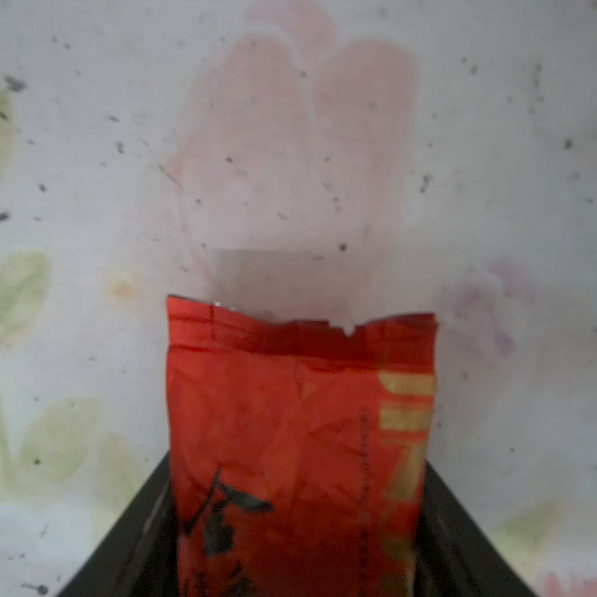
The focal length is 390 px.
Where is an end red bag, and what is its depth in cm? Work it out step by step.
Pixel: (299, 405)
Edges: (170, 447), (426, 449)
Size in the image = sqrt((426 - 170)^2 + (449 - 447)^2) = 256 px
Real size: about 4.7 cm
Distance = focal length * real size / size in the image = 390 * 4.7 / 256 = 7.2 cm
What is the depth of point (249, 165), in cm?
8.9
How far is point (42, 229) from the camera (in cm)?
9.3
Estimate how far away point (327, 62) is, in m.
0.084
